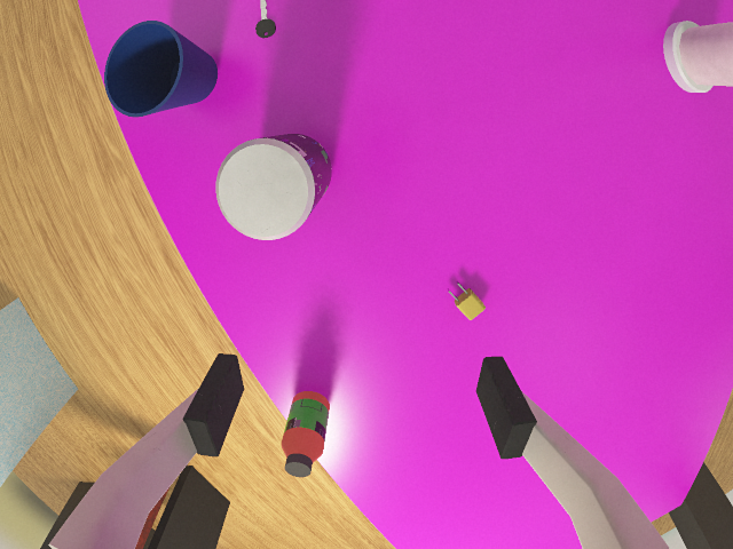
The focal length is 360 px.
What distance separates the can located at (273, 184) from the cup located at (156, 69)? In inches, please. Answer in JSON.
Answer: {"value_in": 7.7}
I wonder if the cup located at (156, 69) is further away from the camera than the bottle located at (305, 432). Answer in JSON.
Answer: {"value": false}
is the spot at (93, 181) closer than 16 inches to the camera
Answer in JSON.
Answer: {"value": false}
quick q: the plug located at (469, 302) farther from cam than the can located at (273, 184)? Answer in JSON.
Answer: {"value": true}
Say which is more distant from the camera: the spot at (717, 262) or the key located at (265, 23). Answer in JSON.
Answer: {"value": "spot at (717, 262)"}
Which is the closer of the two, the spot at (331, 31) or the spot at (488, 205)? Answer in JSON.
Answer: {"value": "spot at (331, 31)"}
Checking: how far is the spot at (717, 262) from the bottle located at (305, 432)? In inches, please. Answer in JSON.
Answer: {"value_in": 24.6}
